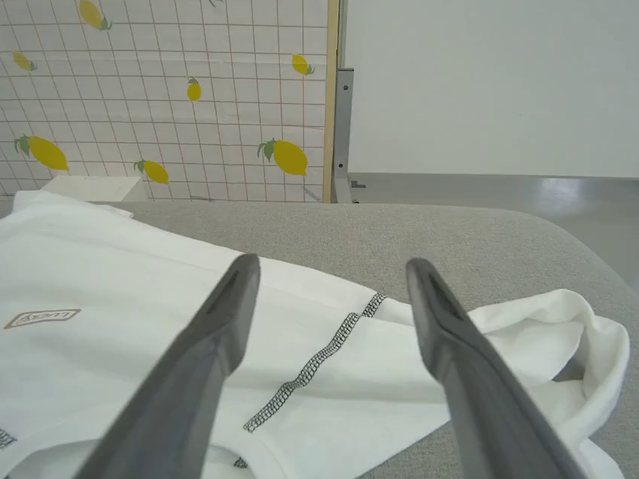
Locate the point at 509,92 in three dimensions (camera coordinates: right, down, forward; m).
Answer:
(0.496, -0.386, 0.952)

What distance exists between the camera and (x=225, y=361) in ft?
0.254

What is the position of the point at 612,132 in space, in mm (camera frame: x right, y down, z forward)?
(822, -300, 1012)

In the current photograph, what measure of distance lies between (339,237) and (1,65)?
34.40 inches

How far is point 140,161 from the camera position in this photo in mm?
880

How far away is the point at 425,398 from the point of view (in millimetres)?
222

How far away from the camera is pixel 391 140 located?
3.379ft

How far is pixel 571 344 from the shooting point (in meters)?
0.247

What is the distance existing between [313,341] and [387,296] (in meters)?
0.070

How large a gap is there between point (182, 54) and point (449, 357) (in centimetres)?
83.3

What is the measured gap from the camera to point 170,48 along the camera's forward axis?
2.405 feet

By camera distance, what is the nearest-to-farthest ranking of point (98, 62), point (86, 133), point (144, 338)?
point (144, 338), point (98, 62), point (86, 133)

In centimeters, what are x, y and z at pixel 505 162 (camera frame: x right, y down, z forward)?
(54.2, -22.4, 107.0)

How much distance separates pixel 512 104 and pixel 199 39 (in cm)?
79.6

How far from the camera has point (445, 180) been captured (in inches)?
46.19

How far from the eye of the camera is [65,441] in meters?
0.191

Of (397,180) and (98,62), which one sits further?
(397,180)

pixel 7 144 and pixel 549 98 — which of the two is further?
pixel 549 98

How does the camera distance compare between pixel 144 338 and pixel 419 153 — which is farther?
pixel 419 153

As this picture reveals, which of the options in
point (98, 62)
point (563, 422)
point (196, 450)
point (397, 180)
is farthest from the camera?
point (397, 180)

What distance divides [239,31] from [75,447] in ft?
2.424

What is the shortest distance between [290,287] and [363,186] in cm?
92.4

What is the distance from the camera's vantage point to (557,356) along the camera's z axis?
0.787 ft
